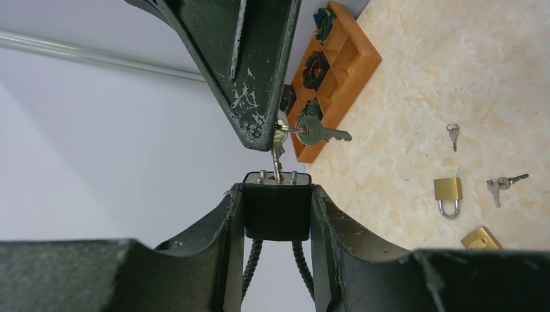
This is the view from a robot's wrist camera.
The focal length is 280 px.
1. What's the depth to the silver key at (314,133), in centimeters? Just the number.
14.8
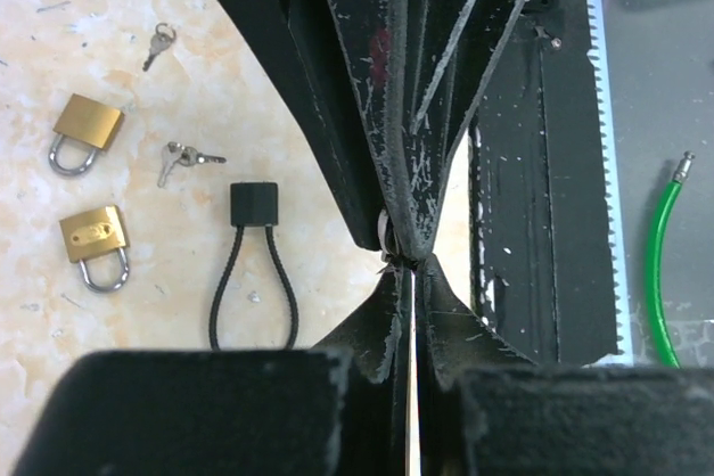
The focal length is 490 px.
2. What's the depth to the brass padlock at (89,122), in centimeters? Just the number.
35.1
